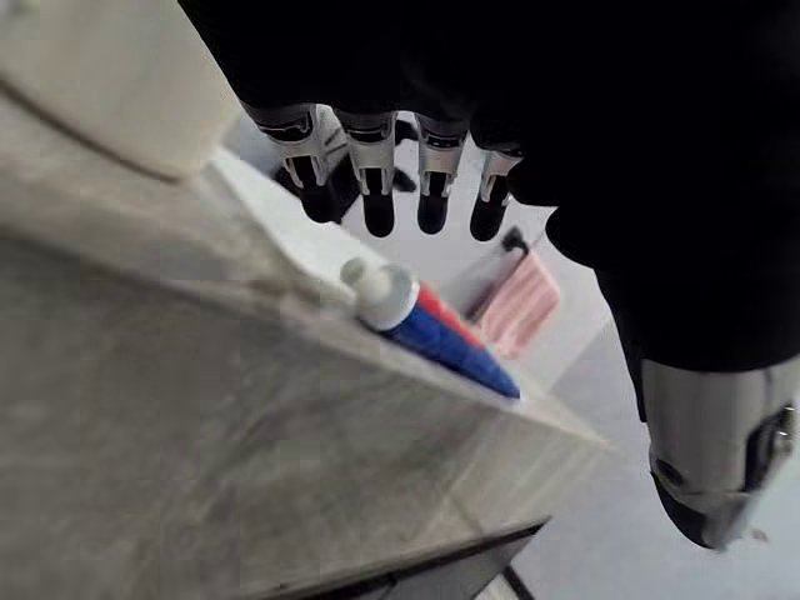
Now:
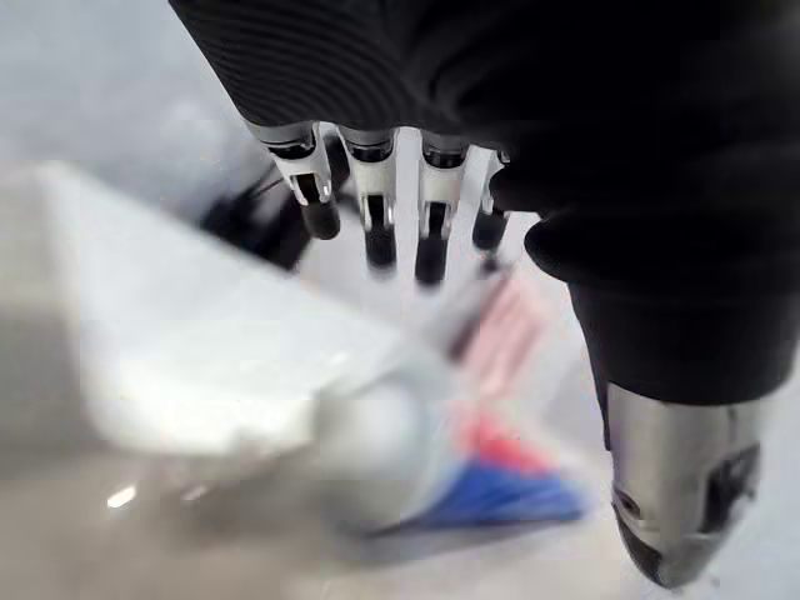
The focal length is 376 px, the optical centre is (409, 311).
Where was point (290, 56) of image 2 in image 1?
on the gripper
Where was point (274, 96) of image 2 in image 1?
on the gripper
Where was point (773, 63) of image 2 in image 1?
on the gripper
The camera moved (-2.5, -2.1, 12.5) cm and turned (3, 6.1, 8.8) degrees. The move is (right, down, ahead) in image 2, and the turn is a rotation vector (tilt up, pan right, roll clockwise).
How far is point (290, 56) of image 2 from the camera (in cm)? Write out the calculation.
Same point in image 1: it moves with the camera, so can't triangulate
Estimated depth ≈ 7.5 cm
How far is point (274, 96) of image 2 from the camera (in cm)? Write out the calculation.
Same point in image 1: it moves with the camera, so can't triangulate
Estimated depth ≈ 8.9 cm
